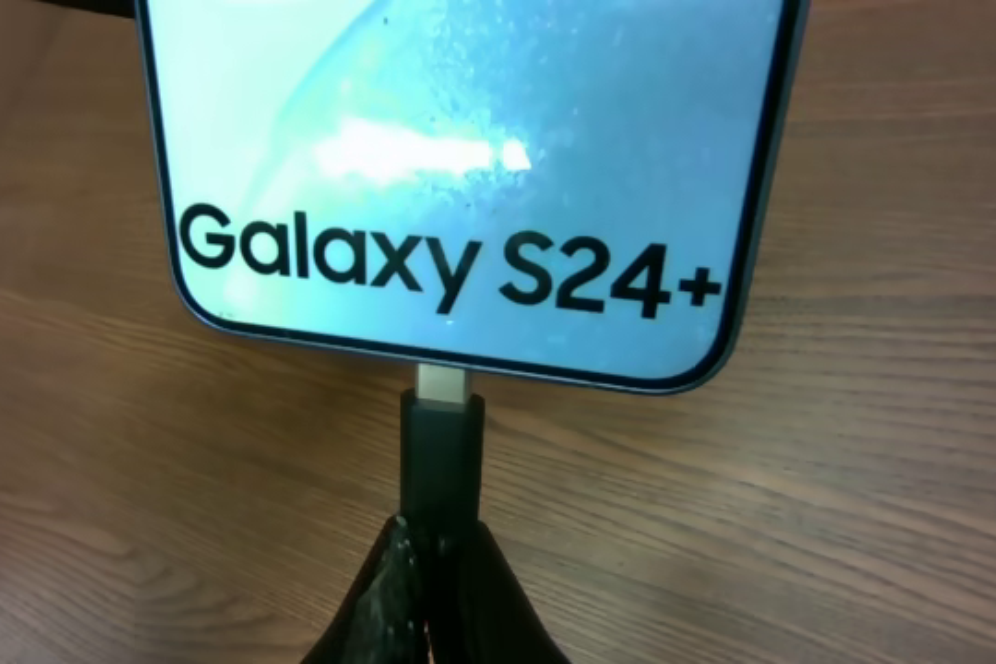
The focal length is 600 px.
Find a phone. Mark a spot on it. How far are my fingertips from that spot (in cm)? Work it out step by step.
Where the fingertips would meet: at (452, 549), depth ~ 9.5 cm
Phone: at (465, 172), depth ~ 7.1 cm
Ahead = object depth - fingertip depth = 7.1 - 9.5 = -2.4 cm
Right of the fingertips ~ 0.2 cm
Down from the fingertips ~ -5.4 cm
Total distance = sqrt(ahead**2 + right**2 + down**2) = sqrt((-2.4)**2 + 0.2**2 + (-5.4)**2) = 5.9 cm
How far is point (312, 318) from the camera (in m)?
0.08
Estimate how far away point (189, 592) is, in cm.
40.9
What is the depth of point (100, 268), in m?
0.56
